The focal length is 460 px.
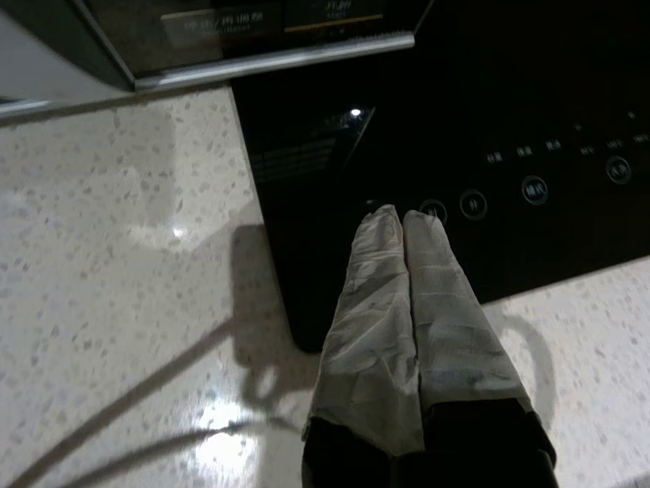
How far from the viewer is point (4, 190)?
7.53 inches

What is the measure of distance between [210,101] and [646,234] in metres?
0.211

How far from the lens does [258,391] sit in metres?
0.192

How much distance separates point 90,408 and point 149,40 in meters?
0.139

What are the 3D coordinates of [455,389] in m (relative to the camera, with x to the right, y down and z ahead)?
(0.024, 0.027, 0.082)

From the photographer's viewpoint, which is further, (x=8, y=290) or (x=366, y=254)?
(x=8, y=290)

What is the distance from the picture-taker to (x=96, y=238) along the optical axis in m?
0.193

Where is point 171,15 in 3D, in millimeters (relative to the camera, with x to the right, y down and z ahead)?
(-44, -66, 136)

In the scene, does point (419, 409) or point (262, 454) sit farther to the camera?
point (262, 454)

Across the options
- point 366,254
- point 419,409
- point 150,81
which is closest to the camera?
point 419,409

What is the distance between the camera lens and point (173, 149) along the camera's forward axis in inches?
7.76

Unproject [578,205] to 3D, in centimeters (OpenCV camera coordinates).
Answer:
(11.9, -1.8, 20.8)

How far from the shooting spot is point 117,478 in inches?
7.31

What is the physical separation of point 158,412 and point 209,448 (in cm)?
2.5

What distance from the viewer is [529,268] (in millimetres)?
202

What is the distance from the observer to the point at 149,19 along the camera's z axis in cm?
13.6

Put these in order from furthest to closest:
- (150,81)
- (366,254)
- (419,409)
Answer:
(150,81), (366,254), (419,409)

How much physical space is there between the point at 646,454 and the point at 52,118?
30.0 cm

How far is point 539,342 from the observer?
202 millimetres

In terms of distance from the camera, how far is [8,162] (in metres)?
0.192

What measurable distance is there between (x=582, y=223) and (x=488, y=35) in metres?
0.099

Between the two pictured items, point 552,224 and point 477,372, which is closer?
point 477,372
